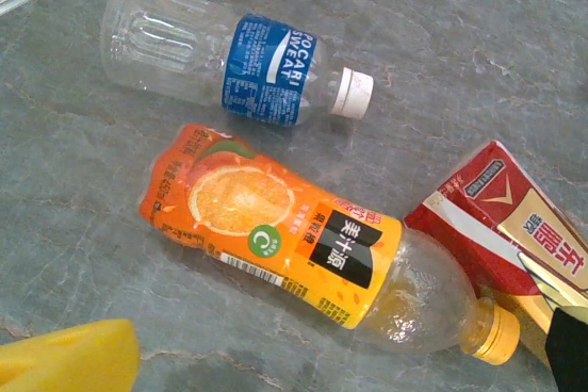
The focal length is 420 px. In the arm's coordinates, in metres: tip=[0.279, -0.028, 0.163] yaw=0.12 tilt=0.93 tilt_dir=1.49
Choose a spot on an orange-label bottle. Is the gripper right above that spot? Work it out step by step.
Orange-label bottle: at (221, 198)
Going straight down, the gripper lands at: (270, 359)
Offset right in the image ≈ -0.033 m
Offset up in the image ≈ 0.067 m
Image right, in the arm's axes = (cos(yaw), sin(yaw)) = (cos(0.12), sin(0.12)) = (0.993, 0.120)
Image up, in the arm's axes = (-sin(yaw), cos(yaw)) = (-0.120, 0.993)
Move = offset right × image right + offset up × image up = -0.033 × (0.993, 0.120) + 0.067 × (-0.120, 0.993) = (-0.041, 0.063) m
New position = tip + move = (0.279, -0.028) + (-0.041, 0.063) = (0.238, 0.035) m
Distance to move = √((-0.041)² + 0.063²) = 0.075 m
Lined up (within 0.02 m)? 0.075 ≥ 0.02, so no
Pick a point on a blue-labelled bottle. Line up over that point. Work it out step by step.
Blue-labelled bottle: at (172, 44)
Going straight down, the gripper lands at: (270, 359)
Offset right in the image ≈ -0.071 m
Offset up in the image ≈ 0.161 m
Image right, in the arm's axes = (cos(yaw), sin(yaw)) = (cos(0.12), sin(0.12)) = (0.993, 0.120)
Image up, in the arm's axes = (-sin(yaw), cos(yaw)) = (-0.120, 0.993)
Move = offset right × image right + offset up × image up = -0.071 × (0.993, 0.120) + 0.161 × (-0.120, 0.993) = (-0.090, 0.151) m
New position = tip + move = (0.279, -0.028) + (-0.090, 0.151) = (0.189, 0.123) m
Distance to move = √((-0.090)² + 0.151²) = 0.176 m
Lined up before the move (within 0.02 m)? 0.176 ≥ 0.02, so no
